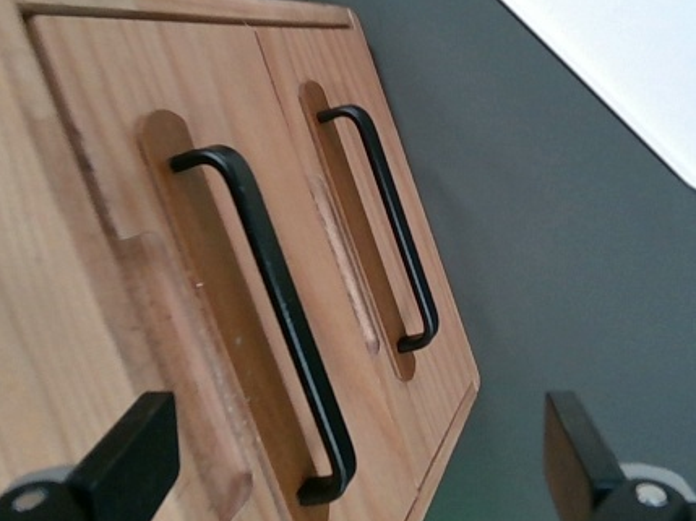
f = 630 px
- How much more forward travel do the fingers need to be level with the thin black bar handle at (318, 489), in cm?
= 11.3
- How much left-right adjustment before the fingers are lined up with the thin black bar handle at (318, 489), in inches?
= left by 1.0
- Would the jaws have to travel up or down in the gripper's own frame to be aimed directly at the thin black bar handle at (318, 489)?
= down
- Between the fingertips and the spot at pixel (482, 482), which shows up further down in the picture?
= the spot at pixel (482, 482)
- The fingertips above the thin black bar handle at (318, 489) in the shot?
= yes
